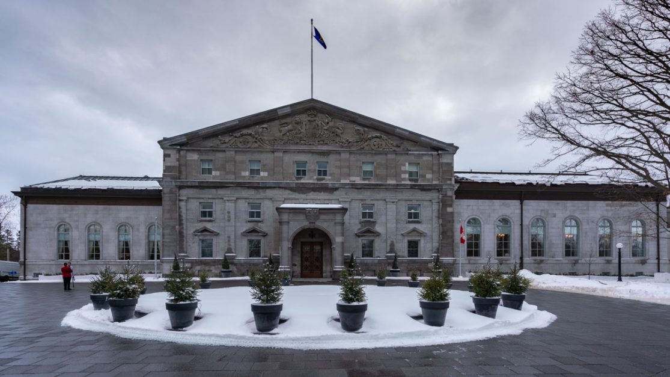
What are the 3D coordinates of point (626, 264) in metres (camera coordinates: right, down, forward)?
(25.94, 6.74, 35.38)

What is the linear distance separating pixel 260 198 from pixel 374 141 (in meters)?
10.6

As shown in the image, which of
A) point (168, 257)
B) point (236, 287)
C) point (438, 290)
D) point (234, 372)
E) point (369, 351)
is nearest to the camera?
point (234, 372)

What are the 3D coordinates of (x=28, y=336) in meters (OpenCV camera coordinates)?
(-9.28, 4.48, 12.03)

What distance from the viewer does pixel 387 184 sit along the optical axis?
109 feet

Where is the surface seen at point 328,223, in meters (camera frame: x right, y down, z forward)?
(-0.47, 2.71, 30.89)

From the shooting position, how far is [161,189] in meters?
33.7

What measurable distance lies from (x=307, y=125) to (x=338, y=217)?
324 inches

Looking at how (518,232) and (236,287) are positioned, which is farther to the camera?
(518,232)

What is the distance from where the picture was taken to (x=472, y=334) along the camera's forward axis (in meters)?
12.0

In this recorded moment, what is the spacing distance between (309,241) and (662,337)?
23.2 metres

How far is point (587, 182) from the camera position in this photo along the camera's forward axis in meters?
37.2

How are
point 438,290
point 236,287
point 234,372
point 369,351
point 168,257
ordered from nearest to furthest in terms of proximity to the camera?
point 234,372 → point 369,351 → point 438,290 → point 236,287 → point 168,257

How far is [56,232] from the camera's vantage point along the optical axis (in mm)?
33938

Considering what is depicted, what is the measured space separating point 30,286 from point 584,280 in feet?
128

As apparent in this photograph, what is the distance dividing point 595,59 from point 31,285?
3925 cm

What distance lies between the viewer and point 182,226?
105 feet

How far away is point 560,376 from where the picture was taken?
855 centimetres

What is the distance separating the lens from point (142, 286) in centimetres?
1400

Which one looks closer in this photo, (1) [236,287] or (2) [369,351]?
(2) [369,351]

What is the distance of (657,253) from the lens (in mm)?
35562

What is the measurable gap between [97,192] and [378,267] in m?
24.9
